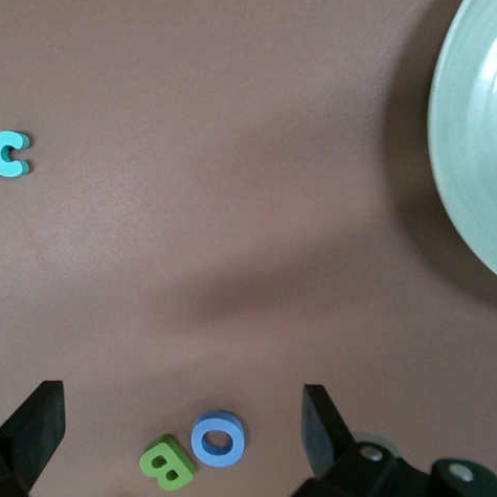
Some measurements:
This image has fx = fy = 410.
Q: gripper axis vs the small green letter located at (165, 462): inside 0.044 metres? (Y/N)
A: N
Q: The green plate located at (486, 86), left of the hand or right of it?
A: right
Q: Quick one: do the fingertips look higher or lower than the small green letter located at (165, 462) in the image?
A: higher
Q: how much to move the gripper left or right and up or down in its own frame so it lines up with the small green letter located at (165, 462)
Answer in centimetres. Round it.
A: left: 2 and down: 8
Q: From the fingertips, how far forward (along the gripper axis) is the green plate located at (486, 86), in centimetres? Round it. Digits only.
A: 5
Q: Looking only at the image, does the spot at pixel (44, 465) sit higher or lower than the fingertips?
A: lower
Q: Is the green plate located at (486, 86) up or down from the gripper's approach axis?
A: up
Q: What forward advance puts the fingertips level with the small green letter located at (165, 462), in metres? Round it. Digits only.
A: 0.08
